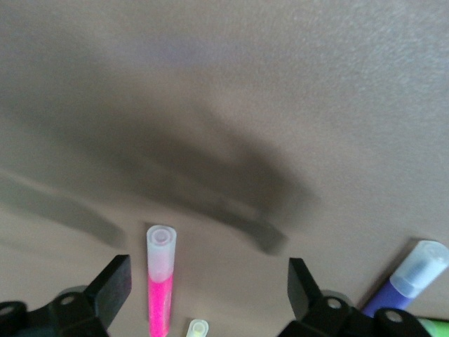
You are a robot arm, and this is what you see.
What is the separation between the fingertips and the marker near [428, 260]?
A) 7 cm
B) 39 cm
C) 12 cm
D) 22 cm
C

